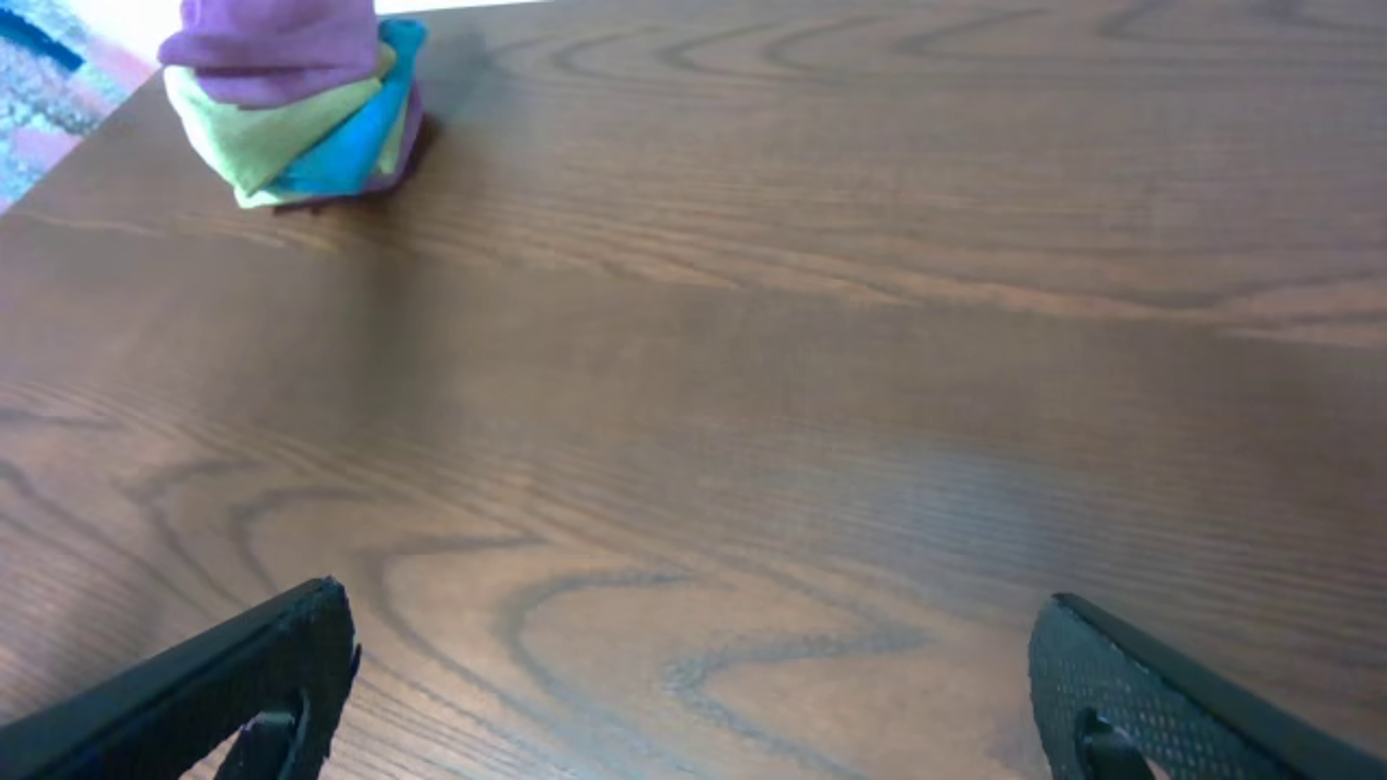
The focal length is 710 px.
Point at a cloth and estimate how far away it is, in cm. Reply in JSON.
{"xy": [271, 50], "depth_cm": 52.1}
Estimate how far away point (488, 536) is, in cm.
38.2
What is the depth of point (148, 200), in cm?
68.8
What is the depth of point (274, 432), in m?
0.47
